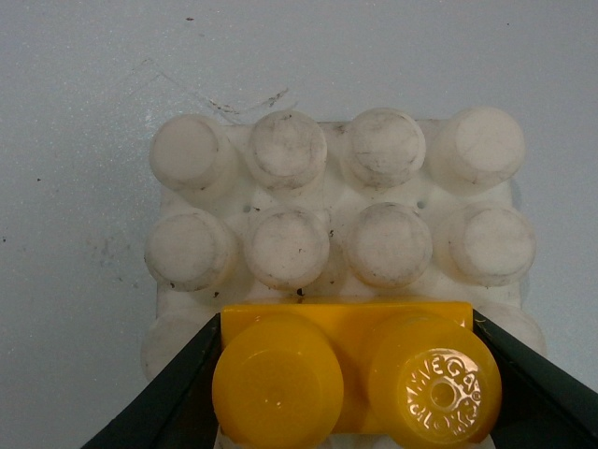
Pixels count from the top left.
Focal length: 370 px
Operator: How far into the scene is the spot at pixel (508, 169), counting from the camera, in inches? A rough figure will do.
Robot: The camera is 4 inches from the spot at pixel (508, 169).
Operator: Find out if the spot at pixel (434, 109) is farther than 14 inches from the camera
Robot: nope
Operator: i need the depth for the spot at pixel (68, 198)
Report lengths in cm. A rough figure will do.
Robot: The camera is 16 centimeters from the spot at pixel (68, 198).
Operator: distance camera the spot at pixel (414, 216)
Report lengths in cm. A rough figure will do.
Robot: 10 centimeters.
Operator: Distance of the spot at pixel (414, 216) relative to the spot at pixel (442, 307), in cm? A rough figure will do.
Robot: ~3 centimeters
